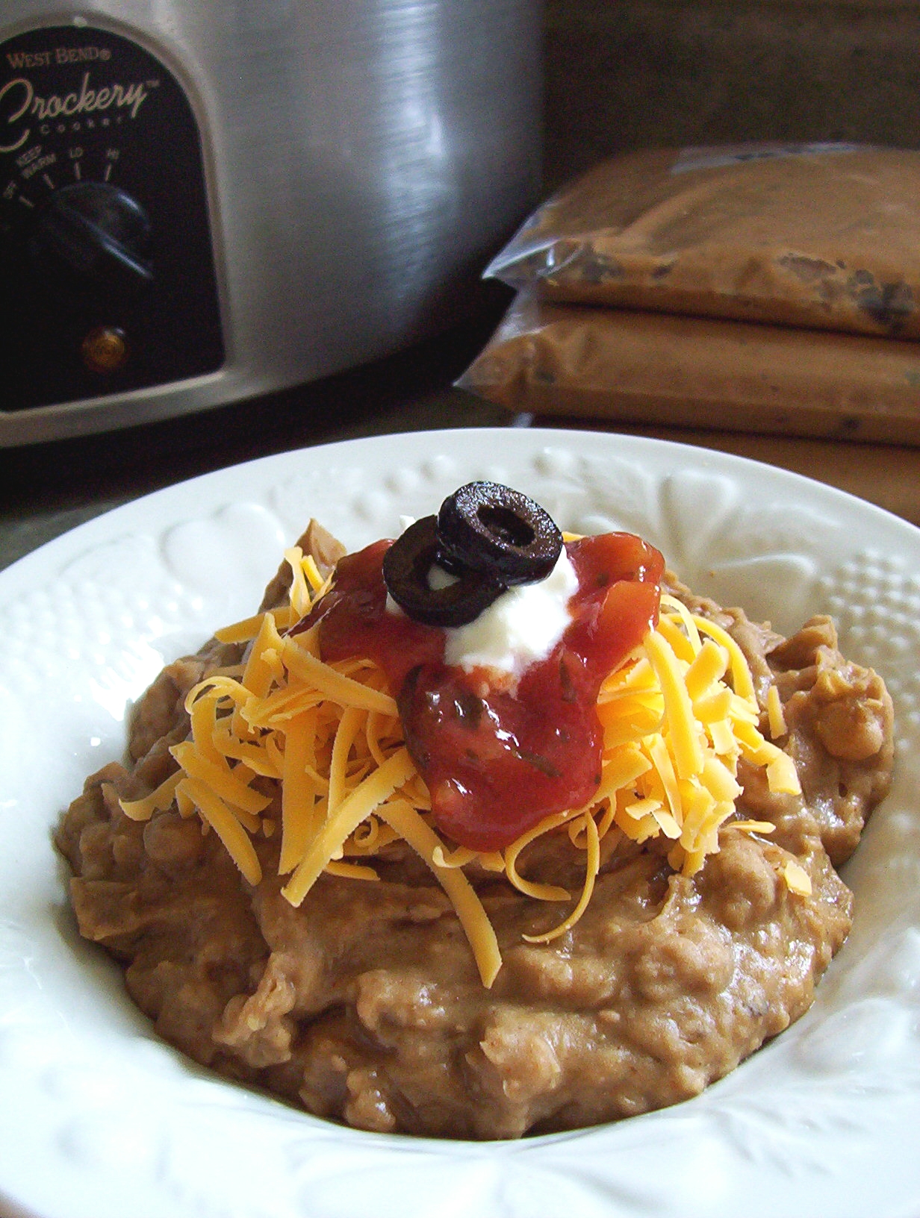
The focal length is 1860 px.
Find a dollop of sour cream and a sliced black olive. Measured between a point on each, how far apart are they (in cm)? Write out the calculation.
Dollop of sour cream: at (508, 622), depth ~ 25.1 cm
Sliced black olive: at (499, 533), depth ~ 24.9 cm
Gap across the image ~ 1.2 cm
Depth gap = 25.1 - 24.9 = 0.2 cm
Total distance = sqrt(gap across the image**2 + depth gap**2) = sqrt(1.2**2 + 0.2**2) = 1.2 cm
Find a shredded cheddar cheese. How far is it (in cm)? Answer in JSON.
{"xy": [380, 795], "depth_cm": 24.3}
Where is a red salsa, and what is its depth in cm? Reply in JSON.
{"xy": [474, 708], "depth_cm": 24.7}
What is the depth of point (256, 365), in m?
0.373
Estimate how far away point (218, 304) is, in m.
0.361
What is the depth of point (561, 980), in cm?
24.0
